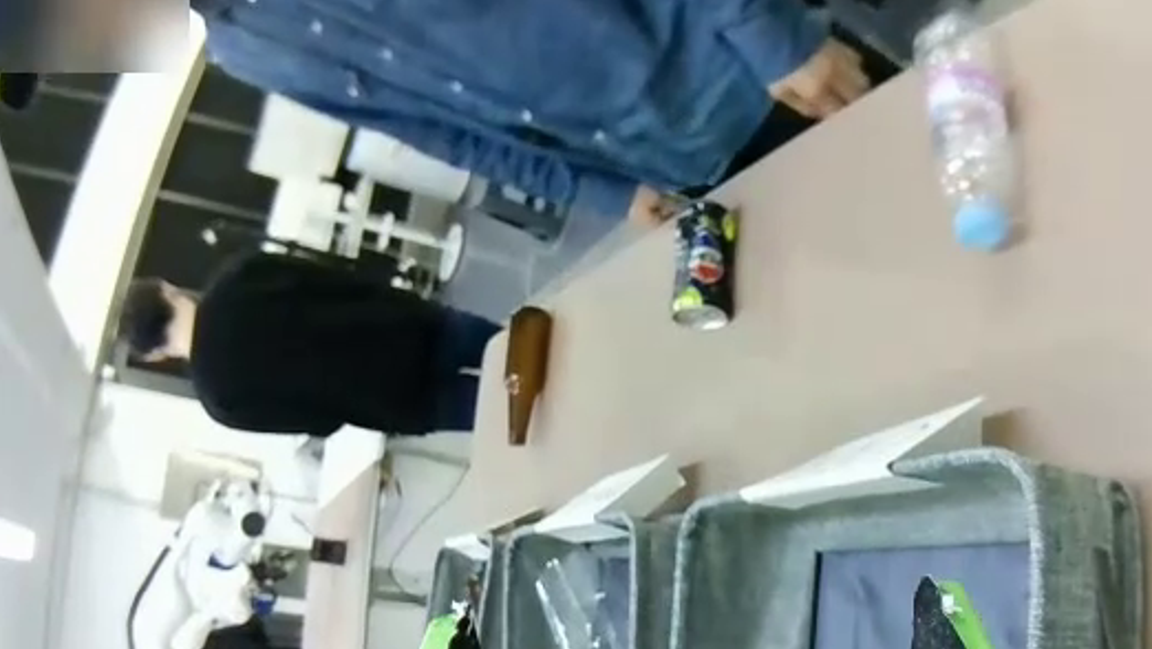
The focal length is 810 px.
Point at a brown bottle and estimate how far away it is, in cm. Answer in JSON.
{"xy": [526, 378], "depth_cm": 108.4}
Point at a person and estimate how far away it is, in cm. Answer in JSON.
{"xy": [513, 18], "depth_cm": 64.5}
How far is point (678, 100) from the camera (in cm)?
76.5
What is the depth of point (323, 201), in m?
4.854
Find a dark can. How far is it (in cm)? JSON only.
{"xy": [707, 268], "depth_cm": 71.4}
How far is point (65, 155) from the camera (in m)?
4.323
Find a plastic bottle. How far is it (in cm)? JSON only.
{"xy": [963, 131], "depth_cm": 46.2}
